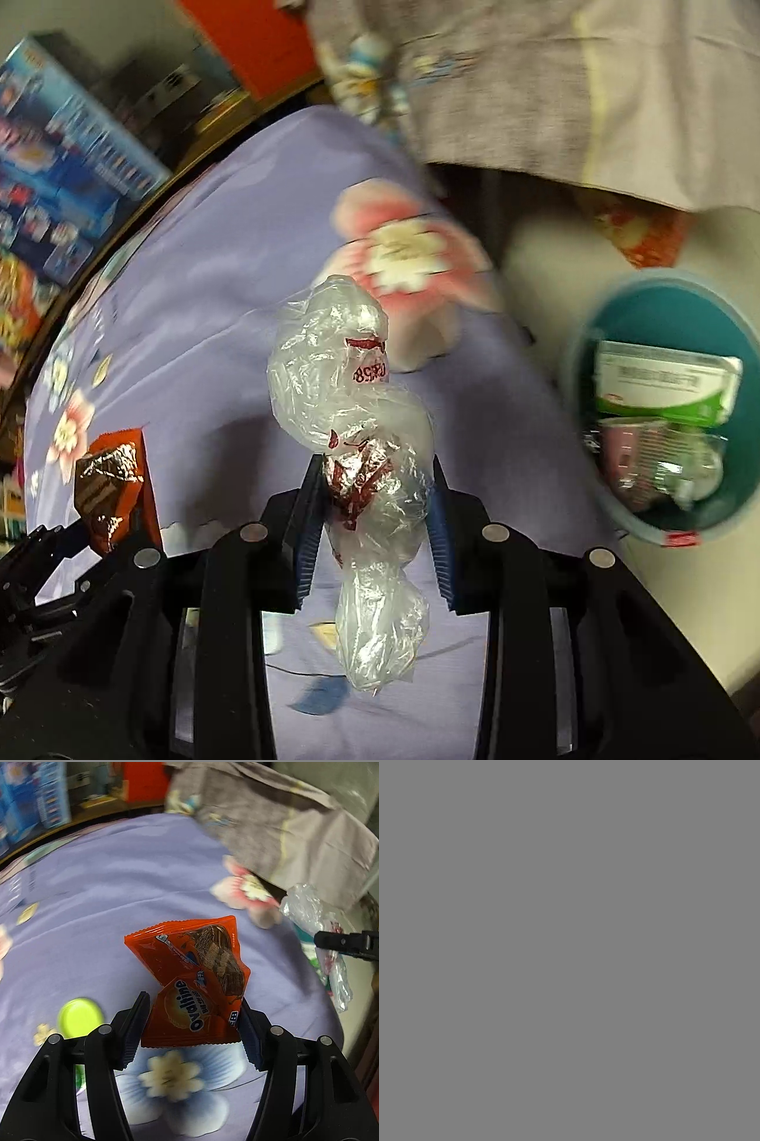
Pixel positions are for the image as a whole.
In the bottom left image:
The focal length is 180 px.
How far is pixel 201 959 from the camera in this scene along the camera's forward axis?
101 mm

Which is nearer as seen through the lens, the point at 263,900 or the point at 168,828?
the point at 263,900

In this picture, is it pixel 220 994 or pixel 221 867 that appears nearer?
pixel 220 994

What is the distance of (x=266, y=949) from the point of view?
254 millimetres

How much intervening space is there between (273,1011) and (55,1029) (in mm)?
279

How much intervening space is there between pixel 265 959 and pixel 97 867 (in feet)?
1.101

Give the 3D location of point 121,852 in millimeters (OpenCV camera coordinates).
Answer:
(-140, -203, 307)

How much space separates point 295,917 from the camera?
0.174 metres

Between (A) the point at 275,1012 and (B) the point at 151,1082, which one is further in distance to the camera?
(A) the point at 275,1012

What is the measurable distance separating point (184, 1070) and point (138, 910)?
0.732 ft

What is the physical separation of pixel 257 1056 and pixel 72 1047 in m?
0.084

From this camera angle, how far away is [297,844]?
1.619 feet

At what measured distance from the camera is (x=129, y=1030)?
0.240 feet

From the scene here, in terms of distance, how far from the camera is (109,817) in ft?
1.518

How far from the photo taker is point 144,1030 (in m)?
0.094

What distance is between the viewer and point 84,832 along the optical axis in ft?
0.999

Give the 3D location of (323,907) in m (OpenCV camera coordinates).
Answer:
(0.157, -0.051, 0.162)
